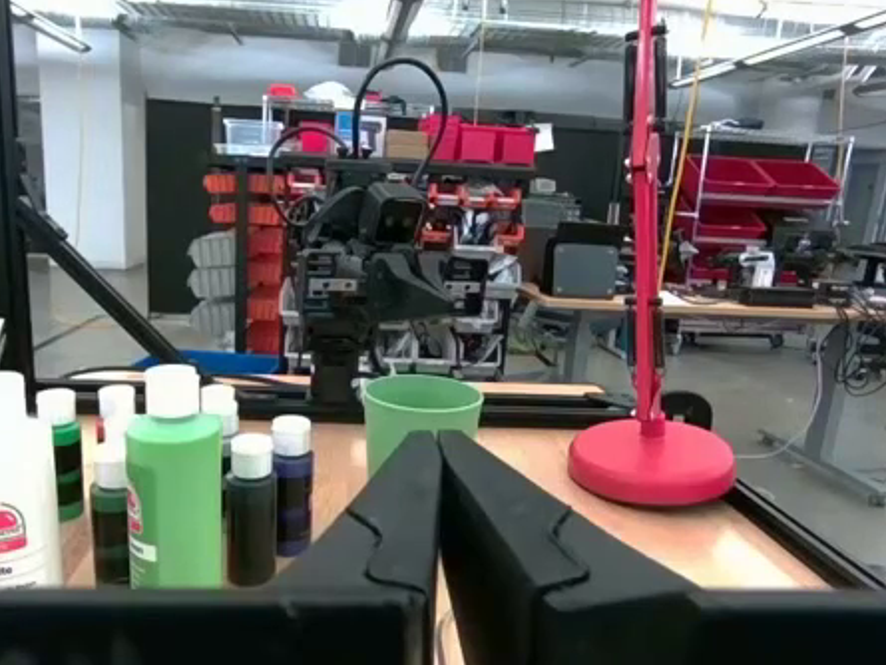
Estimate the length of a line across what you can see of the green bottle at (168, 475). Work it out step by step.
Physical size ≈ 4.5 cm
Opposite edges: (129, 476), (218, 475)
Apparent size = √((218 − 129)² + (476 − 475)²) = 89 px
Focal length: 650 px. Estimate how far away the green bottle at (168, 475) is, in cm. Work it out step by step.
Depth = focal length × physical size / apparent size = 650 × 4.5 / 89 = 32.9 cm
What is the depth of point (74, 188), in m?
5.11
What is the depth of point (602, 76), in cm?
497.9
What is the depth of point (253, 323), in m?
2.71
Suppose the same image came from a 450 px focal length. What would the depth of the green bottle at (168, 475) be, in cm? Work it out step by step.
Depth = focal length × physical size / apparent size = 450 × 4.5 / 89 = 22.8 cm
